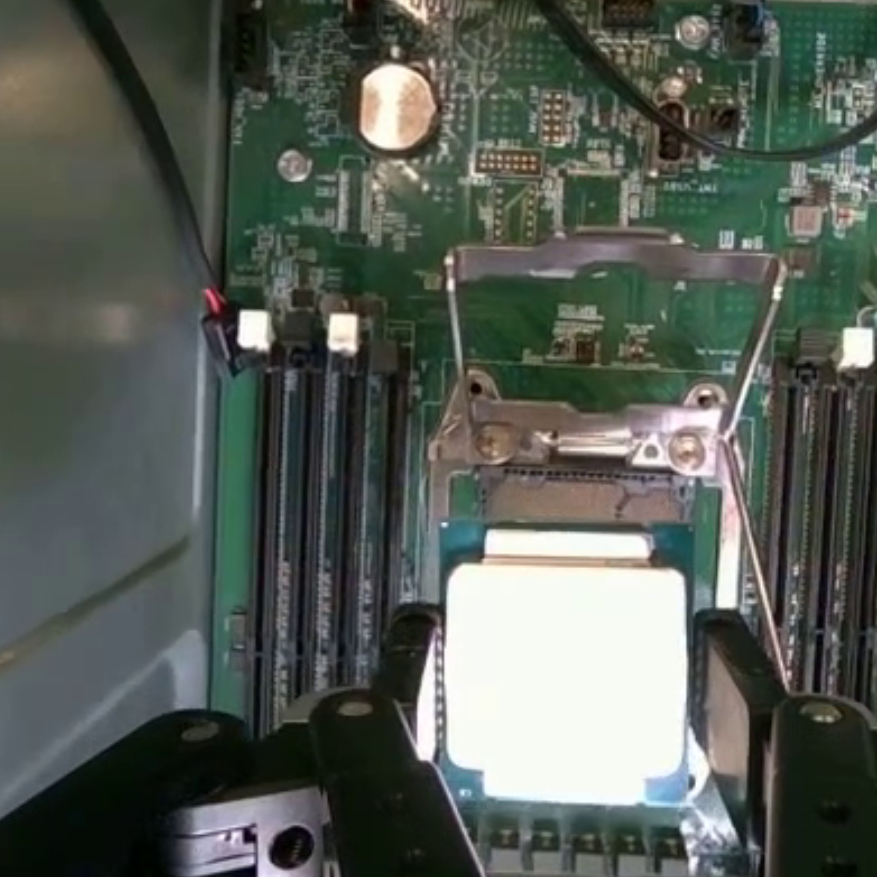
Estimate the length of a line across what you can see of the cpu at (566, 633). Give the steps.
Real size ≈ 4.4 cm
Opposite edges: (566, 530), (566, 801)
Apparent size = 801 - 530 = 271 px
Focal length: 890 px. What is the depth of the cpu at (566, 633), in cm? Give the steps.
Distance = focal length · real size / apparent size = 890 · 4.4 / 271 = 14.5 cm
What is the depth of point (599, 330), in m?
0.21
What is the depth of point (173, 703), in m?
0.20
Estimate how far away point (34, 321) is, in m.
0.14
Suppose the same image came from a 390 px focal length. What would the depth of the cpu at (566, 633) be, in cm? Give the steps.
Distance = focal length · real size / apparent size = 390 · 4.4 / 271 = 6.3 cm
